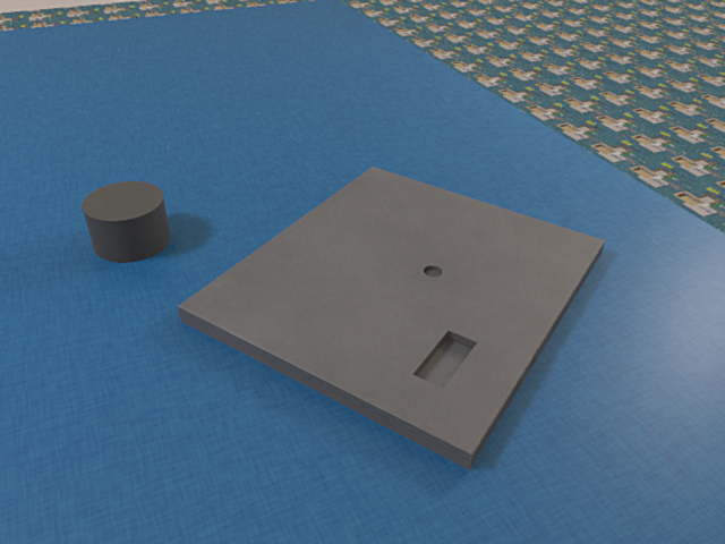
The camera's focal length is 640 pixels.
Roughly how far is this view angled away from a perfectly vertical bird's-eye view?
53 degrees
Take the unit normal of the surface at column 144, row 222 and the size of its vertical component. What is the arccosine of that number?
89 degrees
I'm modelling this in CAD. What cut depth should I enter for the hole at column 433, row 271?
0.3 centimetres
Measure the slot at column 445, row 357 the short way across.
1.7 centimetres
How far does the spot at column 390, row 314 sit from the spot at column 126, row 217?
17.3 centimetres
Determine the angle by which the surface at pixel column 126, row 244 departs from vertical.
0 degrees
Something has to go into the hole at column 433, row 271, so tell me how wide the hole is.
1.2 centimetres
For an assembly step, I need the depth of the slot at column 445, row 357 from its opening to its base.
0.6 centimetres
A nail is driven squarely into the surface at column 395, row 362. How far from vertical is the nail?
0 degrees
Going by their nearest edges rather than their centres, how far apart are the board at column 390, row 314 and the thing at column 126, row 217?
5.9 centimetres
